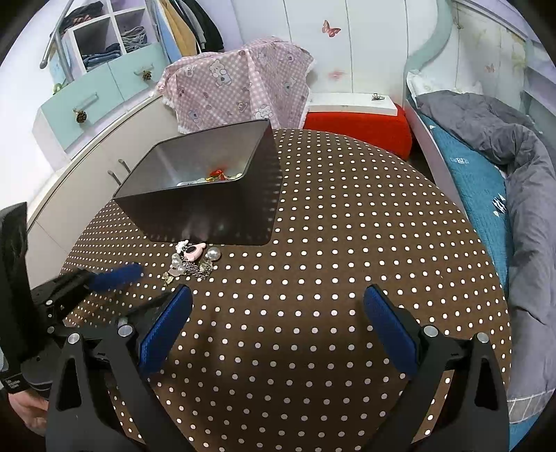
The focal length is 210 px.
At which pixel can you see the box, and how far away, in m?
(208, 209), 0.147 m

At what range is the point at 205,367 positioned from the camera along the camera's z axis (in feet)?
0.387

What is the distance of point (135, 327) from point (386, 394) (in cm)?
13.8

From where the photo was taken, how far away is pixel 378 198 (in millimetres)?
182

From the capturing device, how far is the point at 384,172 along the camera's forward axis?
0.200 metres

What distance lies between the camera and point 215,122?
3.002ft

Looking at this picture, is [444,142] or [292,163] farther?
[444,142]

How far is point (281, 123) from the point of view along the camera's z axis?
0.881 meters

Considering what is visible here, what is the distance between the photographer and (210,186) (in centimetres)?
12.9

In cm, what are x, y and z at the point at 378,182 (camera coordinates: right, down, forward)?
(10.1, -4.4, 19.4)

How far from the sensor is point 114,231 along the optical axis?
23.4cm

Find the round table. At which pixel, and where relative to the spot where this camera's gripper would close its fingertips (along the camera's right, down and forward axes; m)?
(347,243), offset (0.054, -0.024, 0.031)

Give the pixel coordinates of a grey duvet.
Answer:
(504, 156)

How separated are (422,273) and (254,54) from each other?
92.6 centimetres

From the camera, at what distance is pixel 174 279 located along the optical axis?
169 millimetres

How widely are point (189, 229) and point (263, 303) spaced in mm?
88

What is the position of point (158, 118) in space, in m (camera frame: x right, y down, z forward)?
(-0.550, -0.502, 0.797)

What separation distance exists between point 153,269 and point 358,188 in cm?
21.3

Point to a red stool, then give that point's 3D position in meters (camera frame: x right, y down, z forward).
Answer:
[358,128], at (0.484, -0.585, 1.123)

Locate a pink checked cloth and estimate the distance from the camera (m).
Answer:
(243, 83), 0.731 m

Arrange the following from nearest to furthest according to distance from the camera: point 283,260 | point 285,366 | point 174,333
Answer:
point 174,333
point 285,366
point 283,260

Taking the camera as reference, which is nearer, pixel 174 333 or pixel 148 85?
pixel 174 333
